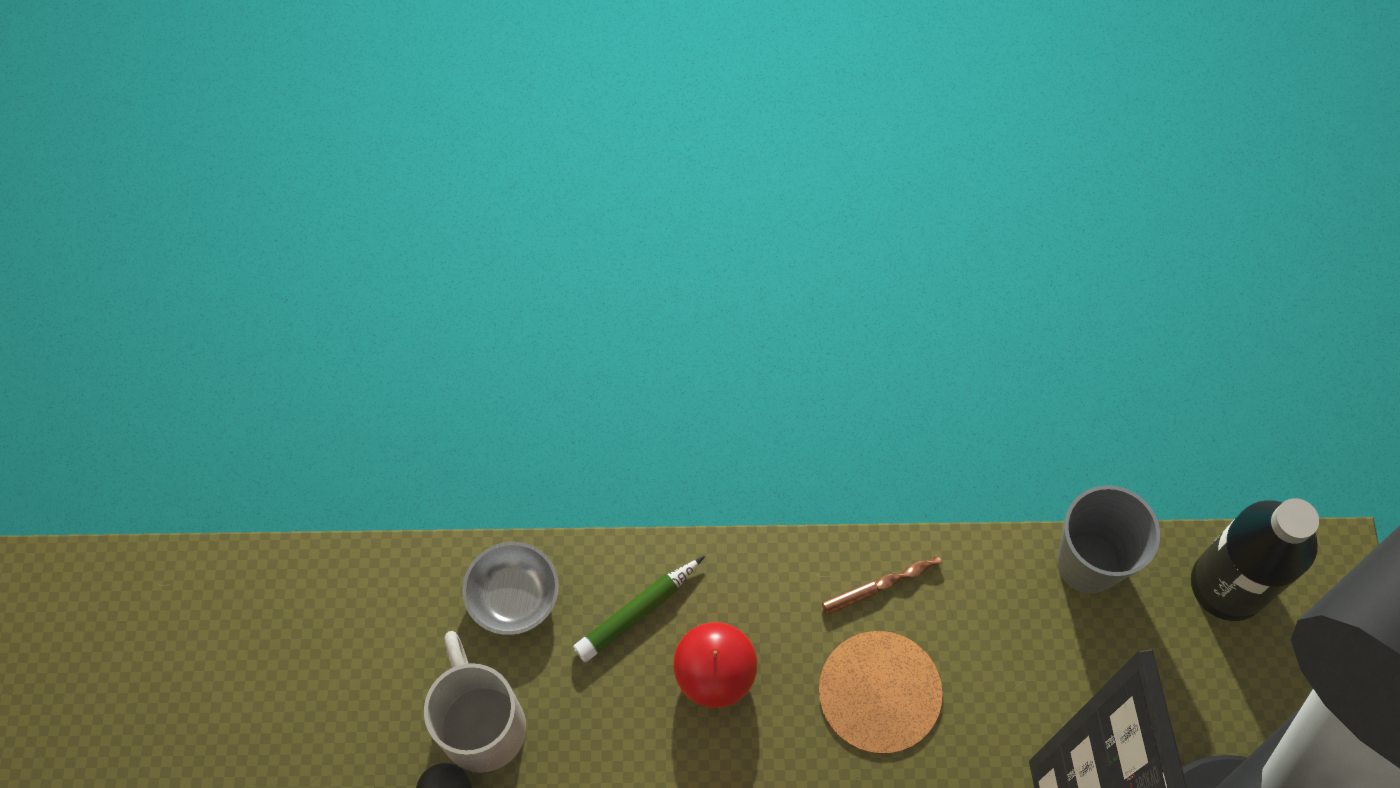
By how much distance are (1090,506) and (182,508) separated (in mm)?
1260

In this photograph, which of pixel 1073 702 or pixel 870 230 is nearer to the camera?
pixel 1073 702

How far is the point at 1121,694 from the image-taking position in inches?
35.35

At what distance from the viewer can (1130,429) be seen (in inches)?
81.50

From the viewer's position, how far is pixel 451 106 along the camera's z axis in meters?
2.280

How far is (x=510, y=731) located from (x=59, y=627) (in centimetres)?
39.8

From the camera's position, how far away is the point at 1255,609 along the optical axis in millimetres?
1243

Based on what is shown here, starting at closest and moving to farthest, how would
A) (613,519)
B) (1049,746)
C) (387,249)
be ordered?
1. (1049,746)
2. (613,519)
3. (387,249)

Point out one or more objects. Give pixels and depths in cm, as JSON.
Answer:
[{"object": "bottle", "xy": [1256, 558], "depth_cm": 116.4}, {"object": "marker", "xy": [633, 611], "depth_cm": 126.4}]

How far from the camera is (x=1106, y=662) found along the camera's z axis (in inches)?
49.62

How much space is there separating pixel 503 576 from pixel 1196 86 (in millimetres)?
1453

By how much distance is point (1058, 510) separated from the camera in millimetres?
2027

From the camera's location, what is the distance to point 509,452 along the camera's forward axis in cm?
206.6

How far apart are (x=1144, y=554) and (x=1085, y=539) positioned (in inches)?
3.01

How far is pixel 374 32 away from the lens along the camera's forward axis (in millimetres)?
2333

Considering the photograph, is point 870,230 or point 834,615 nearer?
point 834,615

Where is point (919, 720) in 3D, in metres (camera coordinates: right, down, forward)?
(0.173, 0.257, 1.239)

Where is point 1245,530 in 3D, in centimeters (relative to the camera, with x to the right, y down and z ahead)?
(40.6, 10.2, 117.2)
